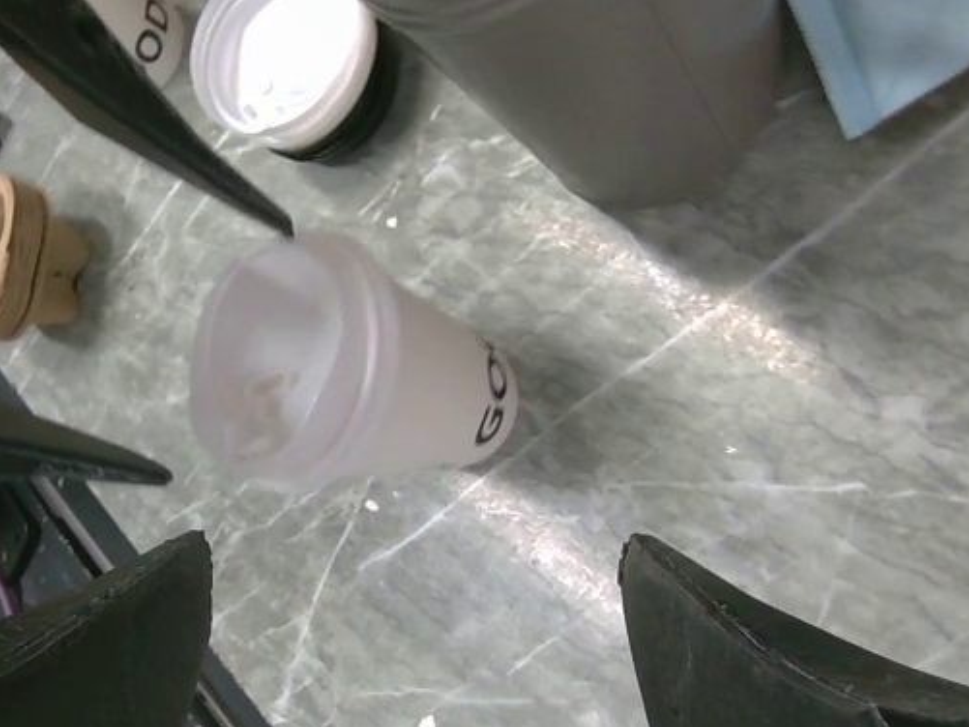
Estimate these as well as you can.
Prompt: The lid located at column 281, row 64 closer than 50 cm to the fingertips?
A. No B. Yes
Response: B.

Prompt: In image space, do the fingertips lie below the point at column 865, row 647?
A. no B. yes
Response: A.

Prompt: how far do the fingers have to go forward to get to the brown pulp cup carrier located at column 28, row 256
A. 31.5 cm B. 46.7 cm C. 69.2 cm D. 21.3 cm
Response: A.

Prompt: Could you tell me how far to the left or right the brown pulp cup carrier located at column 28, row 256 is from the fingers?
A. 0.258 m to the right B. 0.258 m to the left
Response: B.

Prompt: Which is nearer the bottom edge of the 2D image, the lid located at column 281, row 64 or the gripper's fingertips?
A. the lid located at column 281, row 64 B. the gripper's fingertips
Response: B.

